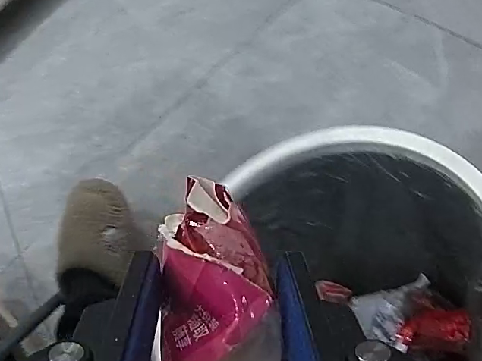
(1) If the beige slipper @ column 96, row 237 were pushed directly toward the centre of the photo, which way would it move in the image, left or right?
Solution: Right.
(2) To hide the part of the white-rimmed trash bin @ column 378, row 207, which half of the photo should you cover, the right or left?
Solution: Right.
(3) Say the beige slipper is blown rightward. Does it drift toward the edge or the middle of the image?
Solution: The middle.
